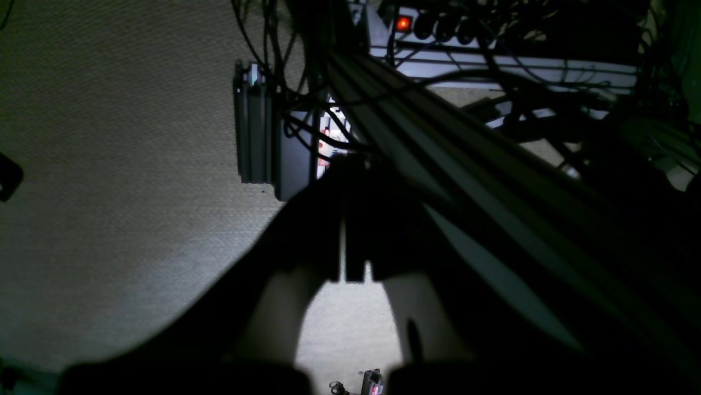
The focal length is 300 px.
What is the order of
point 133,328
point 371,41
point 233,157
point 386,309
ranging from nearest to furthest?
point 371,41, point 233,157, point 133,328, point 386,309

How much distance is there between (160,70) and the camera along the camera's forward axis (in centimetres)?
50.3

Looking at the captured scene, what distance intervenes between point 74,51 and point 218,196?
0.331 metres

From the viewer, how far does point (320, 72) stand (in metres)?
0.515

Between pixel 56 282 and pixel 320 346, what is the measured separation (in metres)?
0.798

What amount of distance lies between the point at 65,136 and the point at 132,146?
10.5 cm

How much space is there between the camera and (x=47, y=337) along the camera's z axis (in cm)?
78.2

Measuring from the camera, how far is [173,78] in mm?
514

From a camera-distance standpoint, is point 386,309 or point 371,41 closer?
point 371,41

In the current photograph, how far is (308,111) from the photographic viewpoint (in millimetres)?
549

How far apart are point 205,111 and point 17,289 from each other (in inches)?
25.39

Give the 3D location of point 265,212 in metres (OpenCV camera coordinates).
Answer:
(-0.215, 0.027, 0.707)

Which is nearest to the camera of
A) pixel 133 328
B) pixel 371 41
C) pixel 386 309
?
pixel 371 41

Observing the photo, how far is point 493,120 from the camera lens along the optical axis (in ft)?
2.197

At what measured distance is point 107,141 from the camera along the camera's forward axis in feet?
1.792

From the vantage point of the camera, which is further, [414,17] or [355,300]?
[355,300]

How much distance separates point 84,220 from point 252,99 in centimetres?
45.5

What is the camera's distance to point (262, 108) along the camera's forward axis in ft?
1.806

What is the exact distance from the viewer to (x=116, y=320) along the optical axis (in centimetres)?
79.6

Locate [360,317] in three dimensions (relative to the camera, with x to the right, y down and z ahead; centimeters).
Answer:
(1.4, 41.7, 106.0)

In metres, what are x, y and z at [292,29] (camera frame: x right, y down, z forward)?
(-0.109, -0.293, 0.508)

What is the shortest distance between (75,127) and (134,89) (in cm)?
13.2

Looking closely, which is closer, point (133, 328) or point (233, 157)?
point (233, 157)
